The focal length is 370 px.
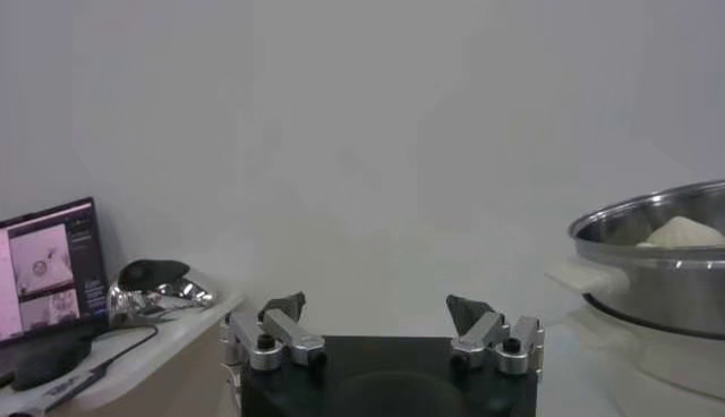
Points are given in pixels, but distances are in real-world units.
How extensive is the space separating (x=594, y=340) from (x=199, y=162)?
2.239ft

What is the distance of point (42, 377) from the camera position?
18.30 inches

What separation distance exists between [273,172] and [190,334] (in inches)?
12.24

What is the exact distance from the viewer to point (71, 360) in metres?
0.501

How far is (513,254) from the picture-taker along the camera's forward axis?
676 mm

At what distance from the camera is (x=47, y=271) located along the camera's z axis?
2.387 ft

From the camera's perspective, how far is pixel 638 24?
626 millimetres

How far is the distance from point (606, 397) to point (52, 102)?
1.067 metres

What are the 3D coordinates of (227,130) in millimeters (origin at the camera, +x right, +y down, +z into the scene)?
(-260, -150, 705)

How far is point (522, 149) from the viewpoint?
0.661 m

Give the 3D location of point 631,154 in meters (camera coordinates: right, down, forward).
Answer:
(0.466, -0.096, 0.643)

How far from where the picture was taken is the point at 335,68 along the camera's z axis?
679 mm

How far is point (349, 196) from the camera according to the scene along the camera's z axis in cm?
69.4

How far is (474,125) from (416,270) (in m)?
0.283

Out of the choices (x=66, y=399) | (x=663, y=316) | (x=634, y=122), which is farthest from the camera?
(x=634, y=122)

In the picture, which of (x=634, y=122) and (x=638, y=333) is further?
(x=634, y=122)

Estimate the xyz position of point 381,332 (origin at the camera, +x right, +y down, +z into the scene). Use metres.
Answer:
(0.032, 0.233, 0.710)

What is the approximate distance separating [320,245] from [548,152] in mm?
447

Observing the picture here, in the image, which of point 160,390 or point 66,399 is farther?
point 160,390

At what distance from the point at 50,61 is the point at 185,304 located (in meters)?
0.550

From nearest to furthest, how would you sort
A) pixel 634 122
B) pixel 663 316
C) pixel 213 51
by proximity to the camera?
pixel 663 316
pixel 634 122
pixel 213 51

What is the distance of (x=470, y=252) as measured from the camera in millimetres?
683

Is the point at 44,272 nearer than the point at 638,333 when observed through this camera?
No
